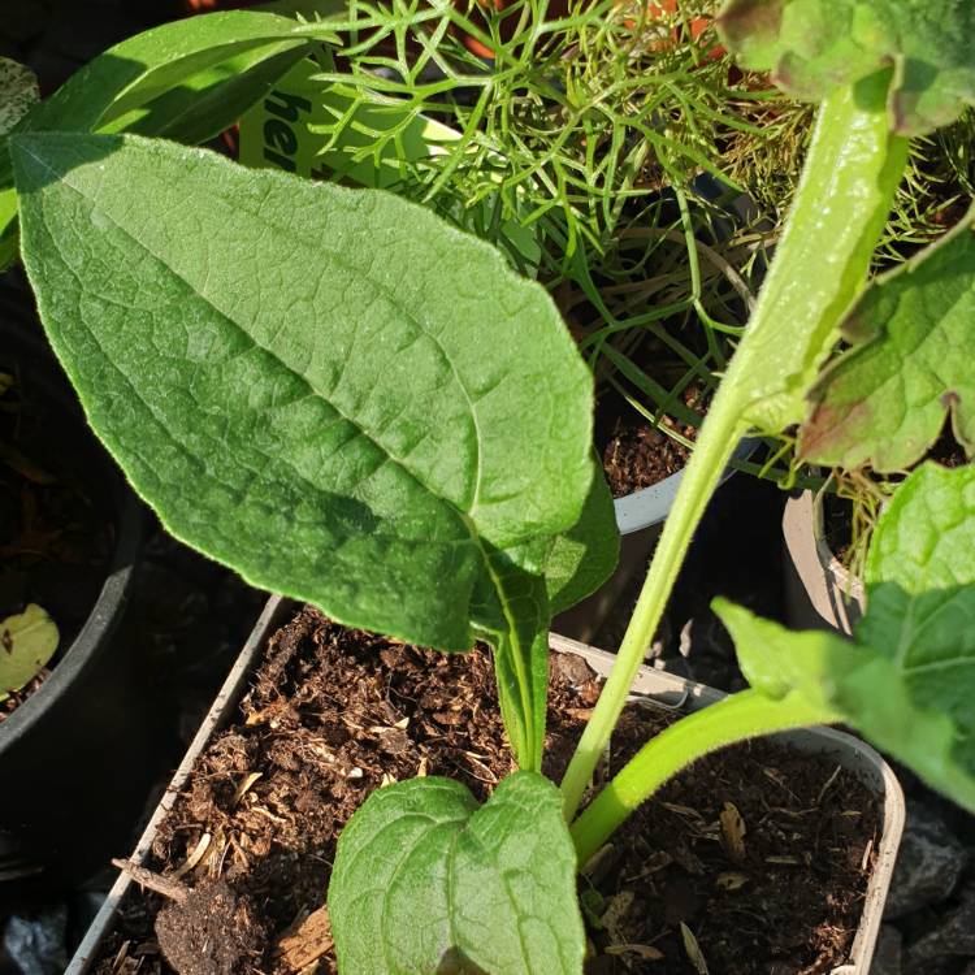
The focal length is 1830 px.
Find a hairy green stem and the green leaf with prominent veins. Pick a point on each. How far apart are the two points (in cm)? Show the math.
Hairy green stem: at (770, 352), depth ≈ 25.8 cm
Green leaf with prominent veins: at (317, 384), depth ≈ 27.2 cm
Offset in the image plane ≈ 6.5 cm
Depth offset = 27.2 - 25.8 = 1.4 cm
Straight-line distance = √(offset in the image plane² + depth offset²) = √(6.5² + 1.4²) = 6.6 cm
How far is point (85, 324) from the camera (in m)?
0.26
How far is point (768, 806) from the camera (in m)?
0.33
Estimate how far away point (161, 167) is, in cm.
26.6
